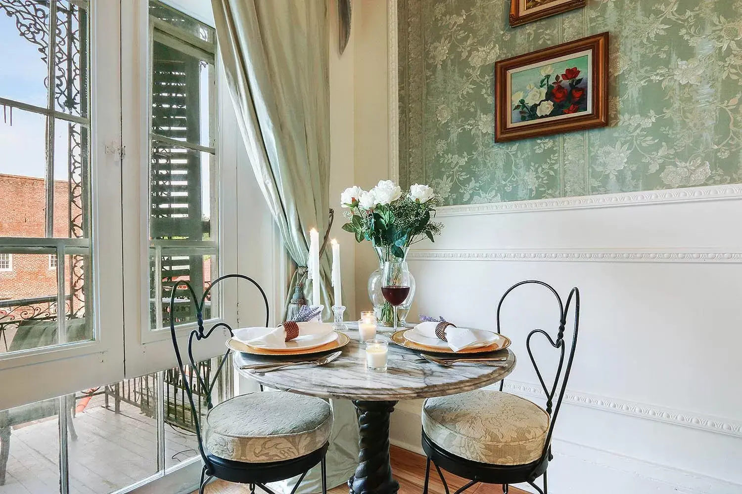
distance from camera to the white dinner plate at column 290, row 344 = 126 cm.
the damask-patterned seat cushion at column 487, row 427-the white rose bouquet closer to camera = The damask-patterned seat cushion.
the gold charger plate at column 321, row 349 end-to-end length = 33 cm.
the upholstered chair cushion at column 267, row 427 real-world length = 35 cm.
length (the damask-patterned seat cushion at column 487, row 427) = 34 cm.
